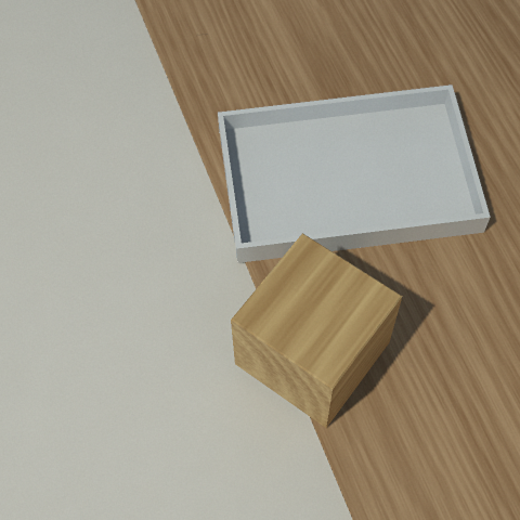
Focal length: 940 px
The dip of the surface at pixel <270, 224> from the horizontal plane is 0°.
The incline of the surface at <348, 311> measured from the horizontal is 0°.
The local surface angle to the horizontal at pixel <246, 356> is 90°.
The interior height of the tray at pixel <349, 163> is 0.8 cm.
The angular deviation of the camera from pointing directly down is 28°.
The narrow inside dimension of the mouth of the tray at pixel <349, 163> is 4.9 cm.
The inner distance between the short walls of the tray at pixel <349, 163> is 7.7 cm.
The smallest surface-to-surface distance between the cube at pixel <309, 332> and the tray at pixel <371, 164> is 1.0 cm.
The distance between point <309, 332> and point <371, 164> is 8.5 cm.
